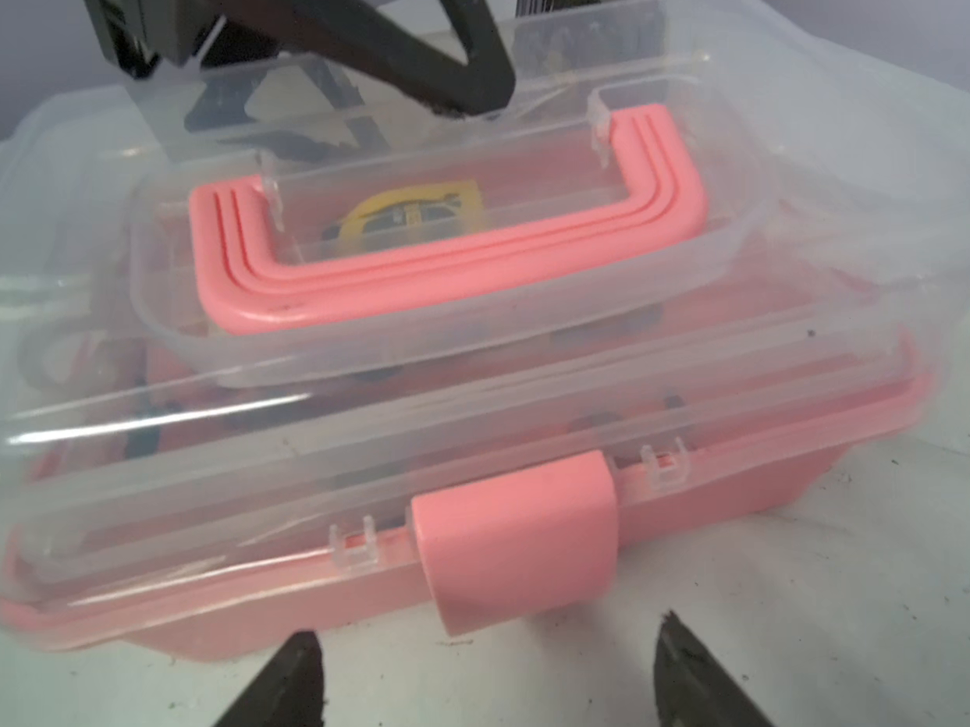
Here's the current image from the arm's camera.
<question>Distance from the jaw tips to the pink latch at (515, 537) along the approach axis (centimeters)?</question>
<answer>3</answer>
